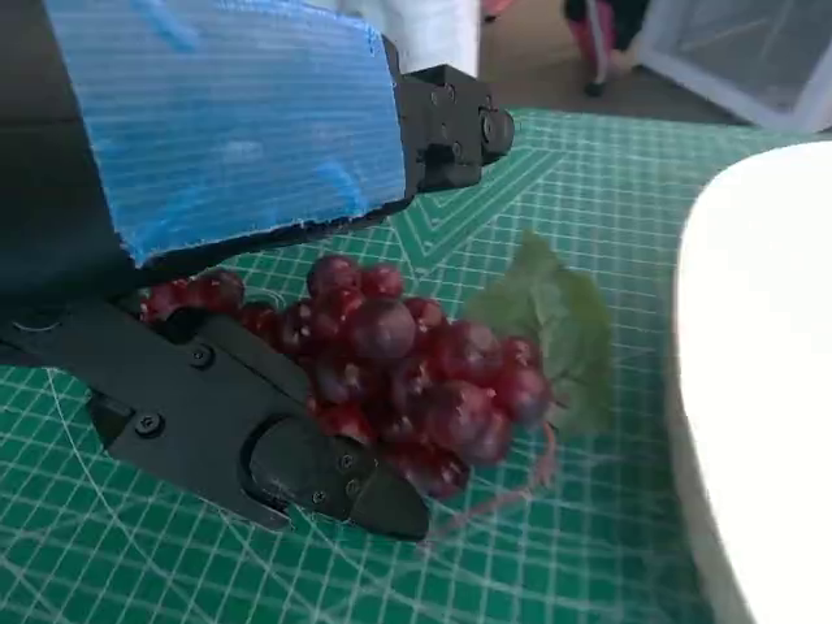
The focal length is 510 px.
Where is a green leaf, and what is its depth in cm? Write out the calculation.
Position in the image: (544, 302)
Edges: (507, 271), (610, 399)
Size in the image = √((610 − 507)² + (399 − 271)²) = 164 px
True size ≈ 7.2 cm
Distance from the camera = focal length × true size ÷ size in the image = 510 × 7.2 ÷ 164 = 22.4 cm
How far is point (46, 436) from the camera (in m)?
0.191
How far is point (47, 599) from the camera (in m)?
0.156
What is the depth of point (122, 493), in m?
0.176
